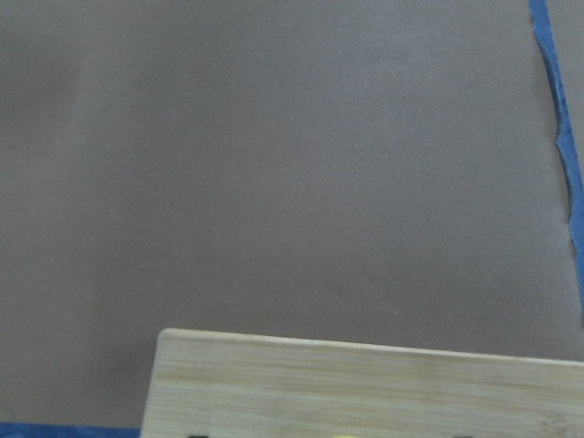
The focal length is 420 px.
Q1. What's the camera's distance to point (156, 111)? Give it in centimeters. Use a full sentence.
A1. Relative to the camera, point (156, 111) sits at a depth of 23.1 centimeters.

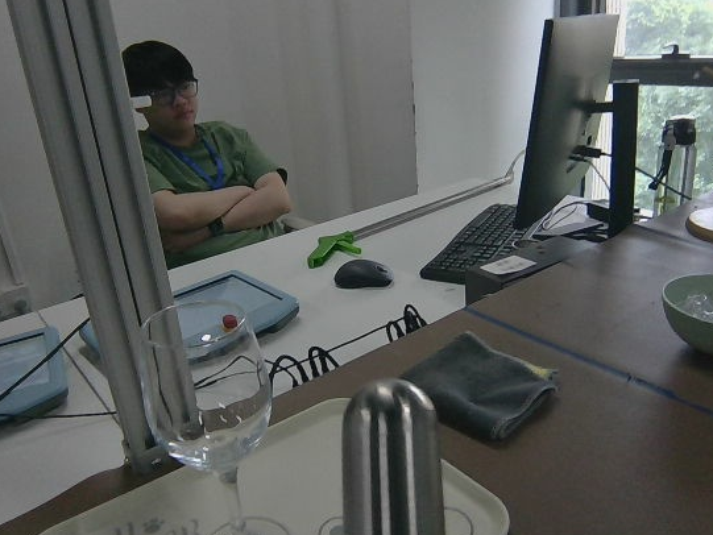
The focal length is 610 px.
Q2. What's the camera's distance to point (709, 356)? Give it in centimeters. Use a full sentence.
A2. Relative to the camera, point (709, 356) sits at a depth of 64.3 centimeters.

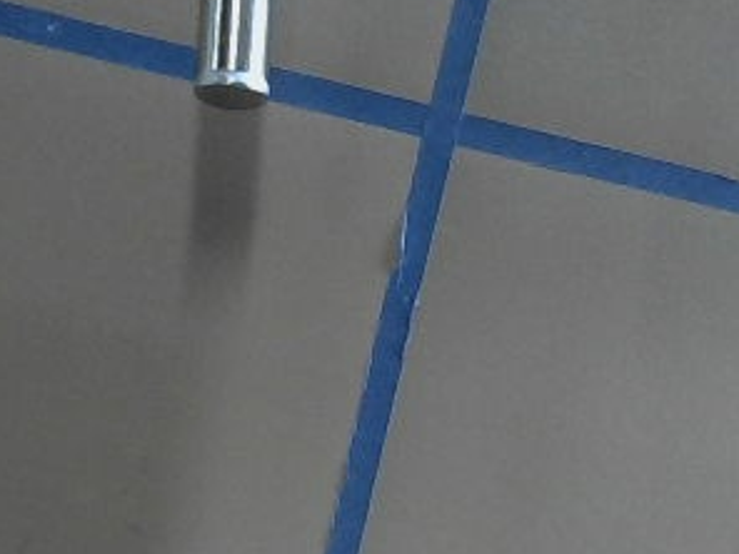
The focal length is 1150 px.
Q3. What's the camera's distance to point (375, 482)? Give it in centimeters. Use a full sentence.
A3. Relative to the camera, point (375, 482) sits at a depth of 34.0 centimeters.

